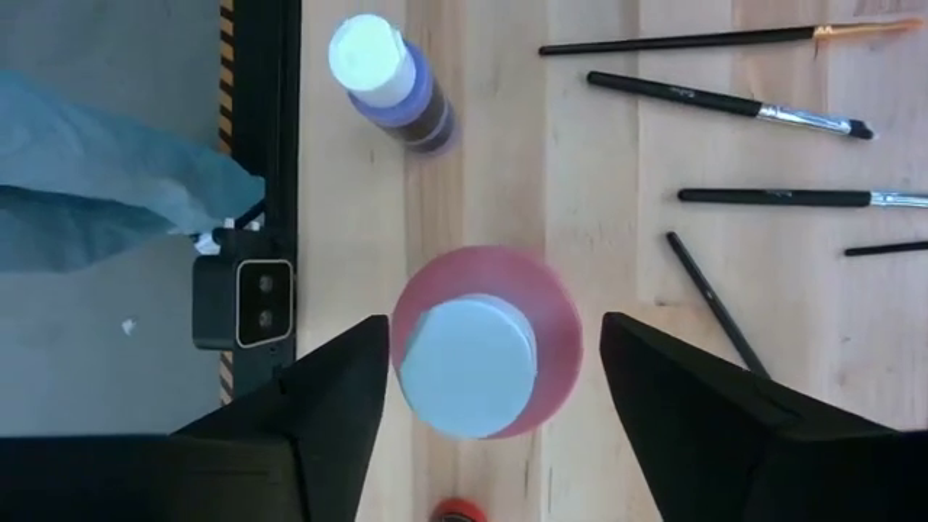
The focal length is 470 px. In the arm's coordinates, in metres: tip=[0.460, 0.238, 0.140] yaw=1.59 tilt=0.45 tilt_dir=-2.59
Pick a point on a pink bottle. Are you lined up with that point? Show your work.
Pink bottle: at (486, 345)
Spot straight below the gripper: (506, 339)
Error right in the picture ≈ -0.001 m
Error up in the picture ≈ 0.002 m
Picture right, in the arm's axes = (cos(yaw), sin(yaw)) = (cos(1.59), sin(1.59)) = (-0.019, 1.000)
Picture up, in the arm's axes = (-sin(yaw), cos(yaw)) = (-1.000, -0.019)
Move = error right × picture right + error up × picture up = -0.001 × (-0.019, 1.000) + 0.002 × (-1.000, -0.019) = (-0.002, -0.001) m
Target = tip + move = (0.460, 0.238) + (-0.002, -0.001) = (0.458, 0.237) m
Length of the move = √((-0.002)² + (-0.001)²) = 0.002 m
Lined up (within 0.02 m)? 0.002 < 0.02, so yes
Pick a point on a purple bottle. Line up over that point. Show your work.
Purple bottle: at (384, 80)
Spot straight below the gripper: (506, 339)
Error right in the picture ≈ -0.048 m
Error up in the picture ≈ 0.081 m
Picture right, in the arm's axes = (cos(yaw), sin(yaw)) = (cos(1.59), sin(1.59)) = (-0.019, 1.000)
Picture up, in the arm's axes = (-sin(yaw), cos(yaw)) = (-1.000, -0.019)
Move = error right × picture right + error up × picture up = -0.048 × (-0.019, 1.000) + 0.081 × (-1.000, -0.019) = (-0.080, -0.050) m
Target = tip + move = (0.460, 0.238) + (-0.080, -0.050) = (0.380, 0.188) m
Length of the move = √((-0.080)² + (-0.050)²) = 0.094 m
Lined up before the move (within 0.02 m)? 0.094 ≥ 0.02, so no
